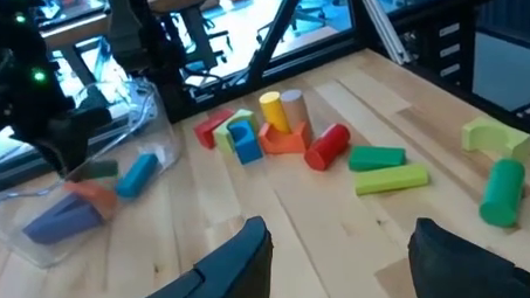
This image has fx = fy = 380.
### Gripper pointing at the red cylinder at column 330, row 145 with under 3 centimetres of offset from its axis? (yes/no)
no

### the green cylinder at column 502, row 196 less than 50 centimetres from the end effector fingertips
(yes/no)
yes

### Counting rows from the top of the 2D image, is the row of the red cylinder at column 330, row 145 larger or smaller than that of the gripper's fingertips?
smaller

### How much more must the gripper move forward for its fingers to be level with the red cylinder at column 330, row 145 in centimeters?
34.0 centimetres

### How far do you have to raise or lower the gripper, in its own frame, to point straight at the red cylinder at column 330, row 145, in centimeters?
6.8 centimetres down

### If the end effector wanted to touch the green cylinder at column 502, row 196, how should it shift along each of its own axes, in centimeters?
15.9 centimetres to the right, 7.4 centimetres down, 20.2 centimetres forward

